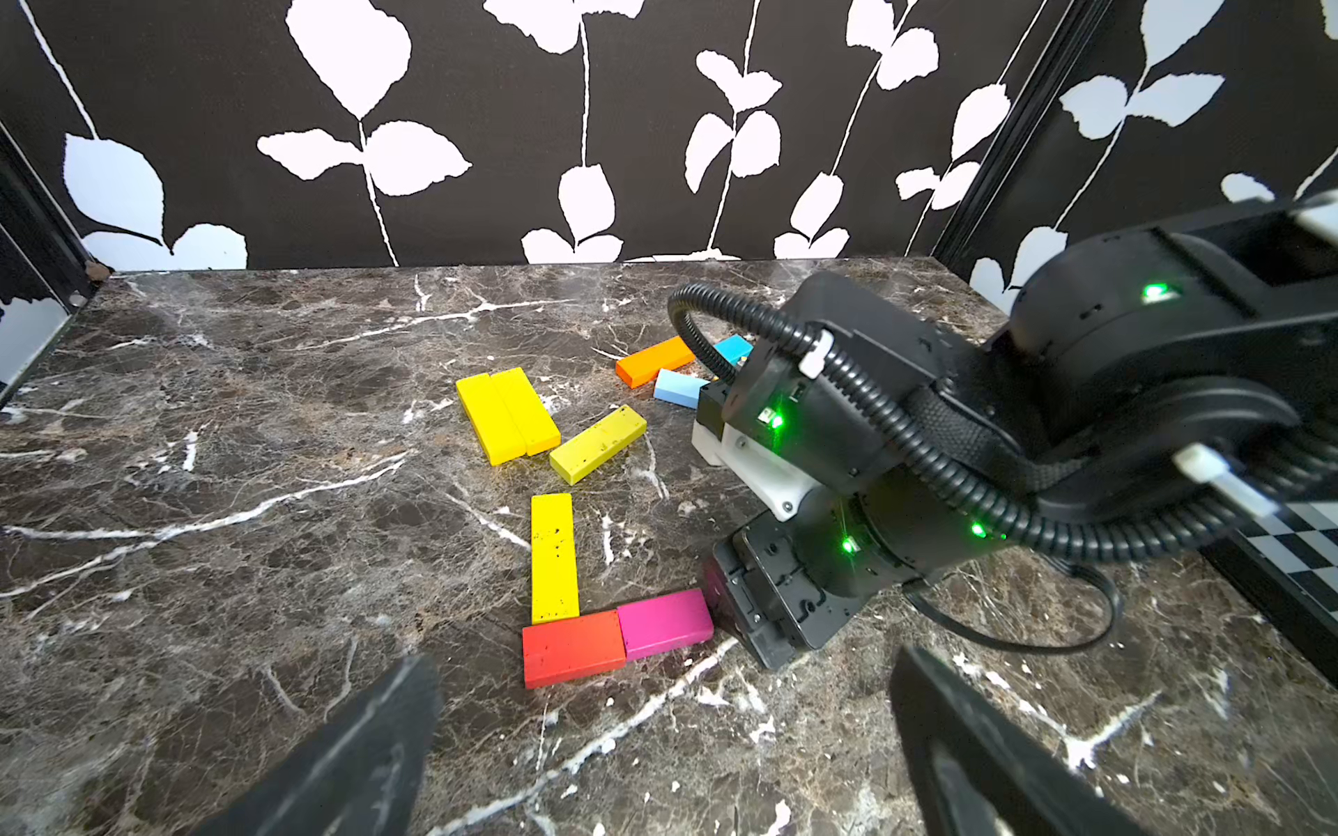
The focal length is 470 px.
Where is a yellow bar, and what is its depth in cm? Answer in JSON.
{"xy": [555, 593], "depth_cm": 30.5}
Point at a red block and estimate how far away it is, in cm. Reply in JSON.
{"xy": [573, 648], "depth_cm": 28.3}
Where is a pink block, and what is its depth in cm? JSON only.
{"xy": [666, 622], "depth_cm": 30.4}
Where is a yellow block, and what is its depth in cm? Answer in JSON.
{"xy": [620, 428], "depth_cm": 41.7}
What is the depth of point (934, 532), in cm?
18.5
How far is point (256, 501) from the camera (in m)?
0.33
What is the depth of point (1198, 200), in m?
0.56
